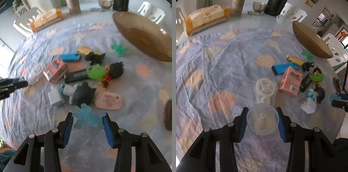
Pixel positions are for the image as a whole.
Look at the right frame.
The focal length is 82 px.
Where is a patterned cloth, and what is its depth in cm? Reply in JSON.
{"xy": [209, 66], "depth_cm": 14.6}
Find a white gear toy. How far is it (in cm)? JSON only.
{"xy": [265, 89], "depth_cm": 15.4}
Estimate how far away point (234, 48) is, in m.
0.18
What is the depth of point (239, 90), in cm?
14.8
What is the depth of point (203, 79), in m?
0.13
